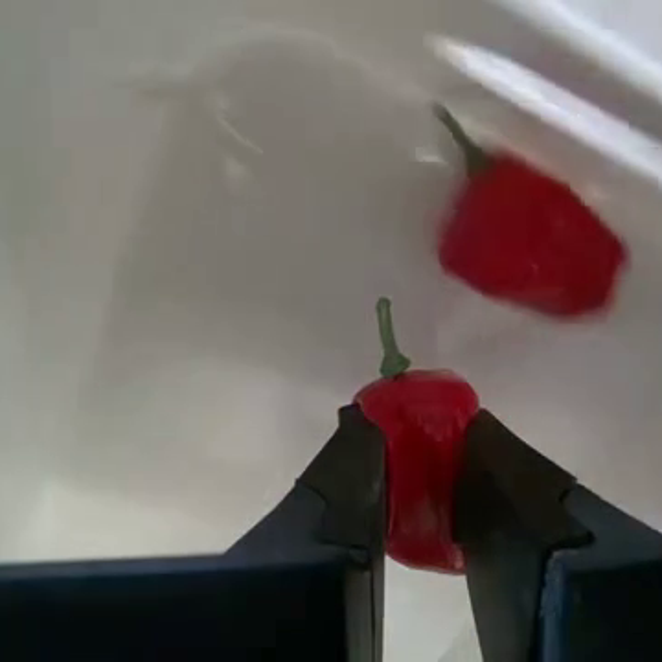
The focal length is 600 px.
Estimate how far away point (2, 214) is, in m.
0.122
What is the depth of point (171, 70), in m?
0.112
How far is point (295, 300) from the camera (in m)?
0.133
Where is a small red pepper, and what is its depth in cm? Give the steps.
Position in the image: (530, 247)
Edge pixels: (472, 285), (542, 174)
Apparent size = √((542 − 472)² + (285 − 174)²) = 131 px
Physical size ≈ 2.7 cm
Distance = focal length × physical size ÷ apparent size = 600 × 2.7 ÷ 131 = 12.4 cm
